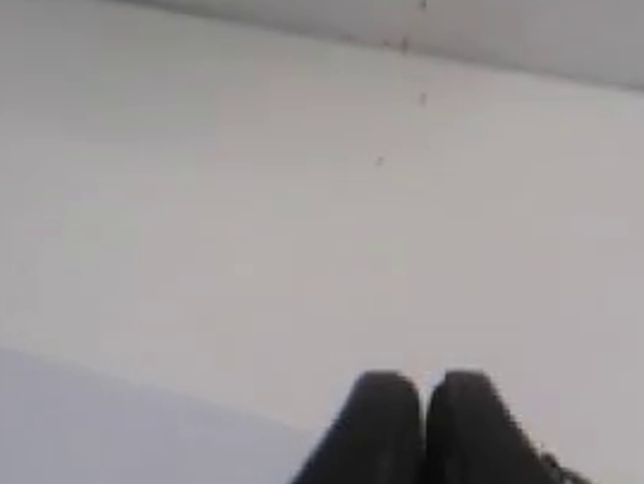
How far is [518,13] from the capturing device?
59.4cm

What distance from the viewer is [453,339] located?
50.6 cm

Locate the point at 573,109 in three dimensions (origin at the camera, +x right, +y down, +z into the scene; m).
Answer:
(0.129, -0.068, 0.598)

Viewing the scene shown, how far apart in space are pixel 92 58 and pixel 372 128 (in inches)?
6.80

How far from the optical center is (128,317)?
535mm

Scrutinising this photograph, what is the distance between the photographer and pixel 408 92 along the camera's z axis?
621 mm

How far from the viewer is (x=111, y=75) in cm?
65.8

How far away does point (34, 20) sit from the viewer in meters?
0.700

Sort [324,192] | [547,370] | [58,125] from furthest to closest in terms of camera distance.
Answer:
[58,125] > [324,192] > [547,370]

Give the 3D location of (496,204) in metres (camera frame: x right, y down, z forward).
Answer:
(0.083, -0.018, 0.558)

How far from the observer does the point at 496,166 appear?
576mm

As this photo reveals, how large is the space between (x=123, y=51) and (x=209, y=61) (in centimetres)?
5.1

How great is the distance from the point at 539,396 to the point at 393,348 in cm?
6.6

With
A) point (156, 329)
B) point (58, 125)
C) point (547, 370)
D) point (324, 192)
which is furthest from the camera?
point (58, 125)

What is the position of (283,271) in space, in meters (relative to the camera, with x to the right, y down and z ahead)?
(-0.017, 0.014, 0.544)

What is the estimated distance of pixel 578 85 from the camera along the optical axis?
2.004 ft

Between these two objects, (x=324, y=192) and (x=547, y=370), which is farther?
(x=324, y=192)

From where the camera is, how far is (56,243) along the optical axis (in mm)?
573

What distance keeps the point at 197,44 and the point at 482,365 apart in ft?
0.908

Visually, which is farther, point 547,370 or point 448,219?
point 448,219

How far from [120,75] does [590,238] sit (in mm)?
278

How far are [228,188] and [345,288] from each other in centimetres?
9.2
